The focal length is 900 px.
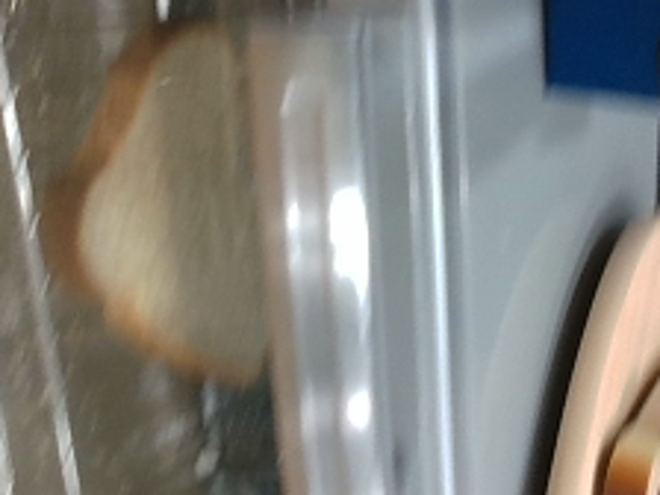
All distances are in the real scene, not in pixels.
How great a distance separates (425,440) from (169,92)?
123mm

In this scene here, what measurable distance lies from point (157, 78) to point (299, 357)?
124 mm

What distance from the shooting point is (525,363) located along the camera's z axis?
0.845ft

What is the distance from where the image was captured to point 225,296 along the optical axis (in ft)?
0.972

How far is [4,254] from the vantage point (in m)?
0.290

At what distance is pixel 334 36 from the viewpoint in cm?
15.1

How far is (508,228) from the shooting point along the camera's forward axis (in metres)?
0.237

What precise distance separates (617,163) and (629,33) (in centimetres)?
9.6

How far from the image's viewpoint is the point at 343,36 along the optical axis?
0.496ft

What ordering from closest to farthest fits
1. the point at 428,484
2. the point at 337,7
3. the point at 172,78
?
1. the point at 337,7
2. the point at 428,484
3. the point at 172,78

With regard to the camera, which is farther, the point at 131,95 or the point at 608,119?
the point at 608,119

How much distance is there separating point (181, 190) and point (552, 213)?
0.111 metres

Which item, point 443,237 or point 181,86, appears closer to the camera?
point 443,237

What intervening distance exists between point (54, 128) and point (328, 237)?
0.447 ft

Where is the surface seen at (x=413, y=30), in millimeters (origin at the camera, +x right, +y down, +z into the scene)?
(18, -48, 195)

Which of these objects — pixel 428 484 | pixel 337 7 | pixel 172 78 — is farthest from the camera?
pixel 172 78

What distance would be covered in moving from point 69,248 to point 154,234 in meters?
0.025

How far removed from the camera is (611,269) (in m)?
0.277

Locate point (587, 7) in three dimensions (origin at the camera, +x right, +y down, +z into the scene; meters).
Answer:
(0.066, -0.061, 0.226)

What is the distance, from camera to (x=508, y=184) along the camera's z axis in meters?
0.233

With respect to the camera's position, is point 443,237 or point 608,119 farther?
point 608,119

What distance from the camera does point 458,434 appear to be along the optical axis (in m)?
0.229

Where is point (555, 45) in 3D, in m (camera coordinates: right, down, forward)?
(0.060, -0.054, 0.237)
